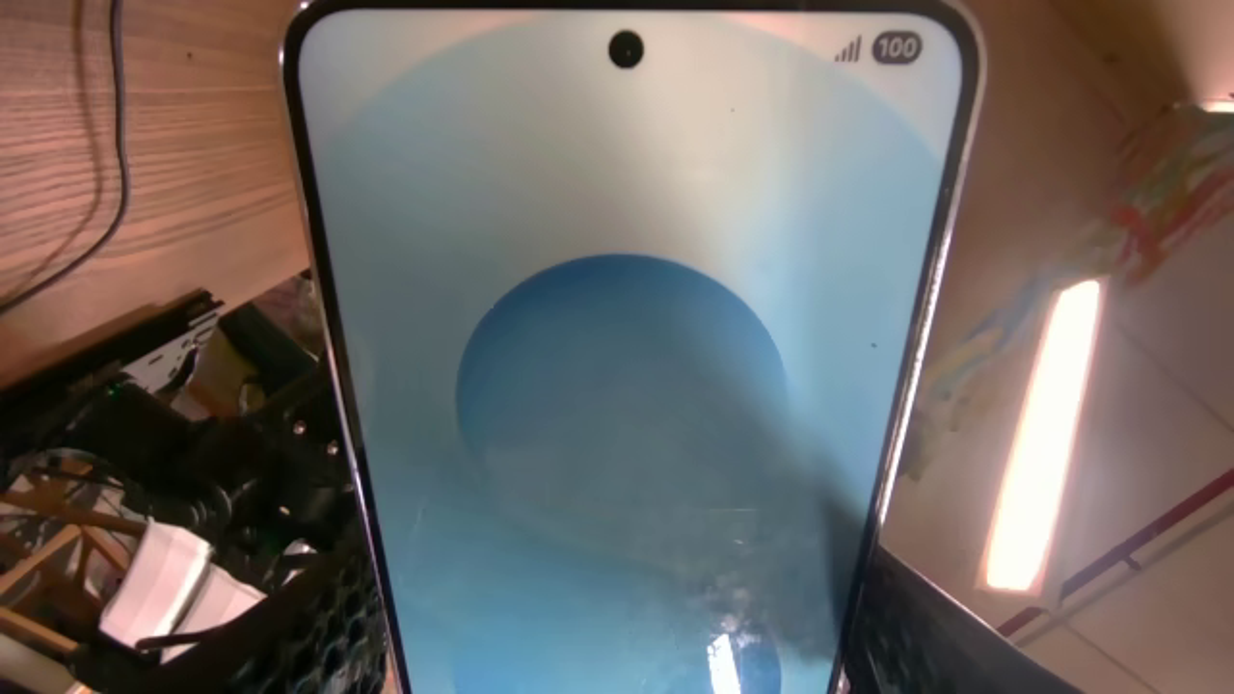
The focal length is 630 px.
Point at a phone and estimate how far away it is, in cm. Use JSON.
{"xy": [627, 186], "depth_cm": 6.9}
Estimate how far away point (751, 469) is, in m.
0.083
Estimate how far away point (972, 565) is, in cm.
214.0
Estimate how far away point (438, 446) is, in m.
0.082
